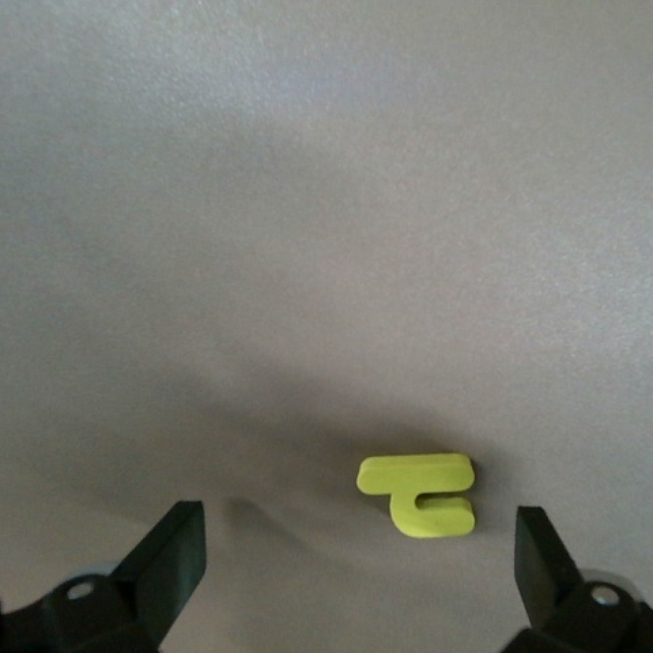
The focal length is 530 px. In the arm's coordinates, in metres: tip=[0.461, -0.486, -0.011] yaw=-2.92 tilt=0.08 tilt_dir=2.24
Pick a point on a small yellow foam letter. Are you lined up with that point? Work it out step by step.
Small yellow foam letter: at (404, 476)
Going straight down, the gripper lands at: (361, 531)
Offset right in the image ≈ 0.013 m
Offset up in the image ≈ 0.022 m
Image right, in the arm's axes = (cos(yaw), sin(yaw)) = (cos(-2.92), sin(-2.92)) = (-0.976, -0.220)
Image up, in the arm's axes = (-sin(yaw), cos(yaw)) = (0.220, -0.976)
Move = offset right × image right + offset up × image up = 0.013 × (-0.976, -0.220) + 0.022 × (0.220, -0.976) = (-0.008, -0.024) m
New position = tip + move = (0.461, -0.486) + (-0.008, -0.024) = (0.453, -0.510) m
Length of the move = √((-0.008)² + (-0.024)²) = 0.025 m
Lined up (within 0.02 m)? 0.025 ≥ 0.02, so no
